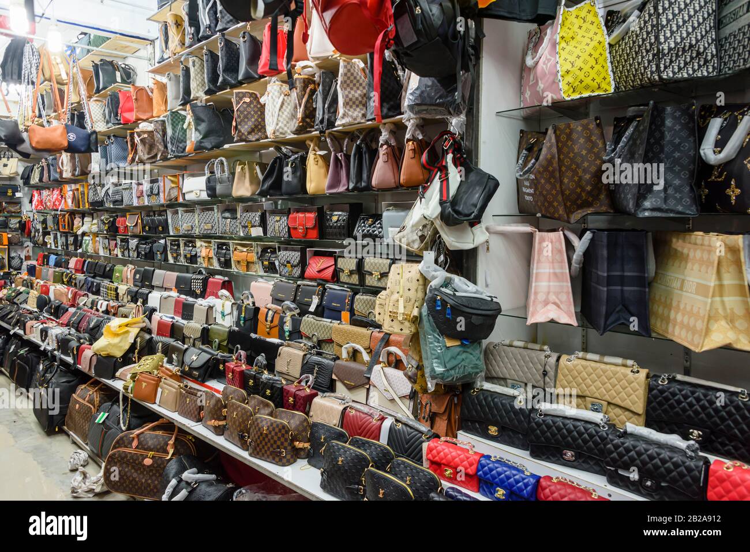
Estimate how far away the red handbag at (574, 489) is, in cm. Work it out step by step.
Edges: (536, 498), (609, 498)
Physical size ≈ 29.6 cm
Size in the image = 609 - 536 = 73 px
Focal length ≈ 480 px
Distance = focal length * physical size / size in the image = 480 * 29.6 / 73 = 194.6 cm
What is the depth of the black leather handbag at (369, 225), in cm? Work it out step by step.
Edges: (353, 231), (383, 231)
Physical size ≈ 22.0 cm
Size in the image = 383 - 353 = 30 px
Distance = focal length * physical size / size in the image = 480 * 22.0 / 30 = 352.0 cm
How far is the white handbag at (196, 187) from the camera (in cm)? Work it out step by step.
Edges: (181, 188), (206, 188)
Physical size ≈ 26.9 cm
Size in the image = 206 - 181 = 25 px
Distance = focal length * physical size / size in the image = 480 * 26.9 / 25 = 516.5 cm
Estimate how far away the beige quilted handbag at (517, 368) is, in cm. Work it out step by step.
Edges: (484, 361), (557, 367)
Physical size ≈ 38.2 cm
Size in the image = sqrt((557 - 484)^2 + (367 - 361)^2) = 73 px
Distance = focal length * physical size / size in the image = 480 * 38.2 / 73 = 251.2 cm
